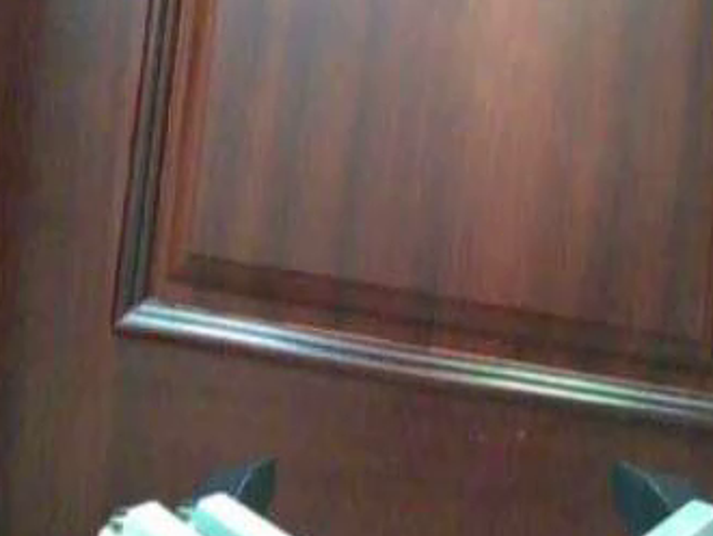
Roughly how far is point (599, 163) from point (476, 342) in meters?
0.12

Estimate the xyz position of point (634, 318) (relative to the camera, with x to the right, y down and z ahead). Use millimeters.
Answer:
(182, 25, 451)

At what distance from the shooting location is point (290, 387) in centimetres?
46.2

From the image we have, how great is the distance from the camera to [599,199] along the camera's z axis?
1.492ft

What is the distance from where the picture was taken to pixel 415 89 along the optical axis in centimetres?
46.4

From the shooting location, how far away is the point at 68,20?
478mm

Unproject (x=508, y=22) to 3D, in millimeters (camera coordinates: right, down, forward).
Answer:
(102, -122, 462)

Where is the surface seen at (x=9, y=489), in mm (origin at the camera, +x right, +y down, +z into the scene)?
(-221, 106, 471)

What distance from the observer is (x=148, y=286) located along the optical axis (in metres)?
0.47

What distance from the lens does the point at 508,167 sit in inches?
18.07

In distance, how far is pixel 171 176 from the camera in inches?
18.60

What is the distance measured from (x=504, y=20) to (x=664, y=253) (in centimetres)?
15.7

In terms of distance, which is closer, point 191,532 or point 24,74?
point 191,532

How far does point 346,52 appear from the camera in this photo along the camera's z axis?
1.536 ft

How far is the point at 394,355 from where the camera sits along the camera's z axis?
459mm

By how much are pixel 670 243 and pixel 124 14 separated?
0.38 meters

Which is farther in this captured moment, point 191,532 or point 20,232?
point 20,232

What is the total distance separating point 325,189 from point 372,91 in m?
0.06

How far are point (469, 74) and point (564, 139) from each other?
71mm

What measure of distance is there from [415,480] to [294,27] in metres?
0.24
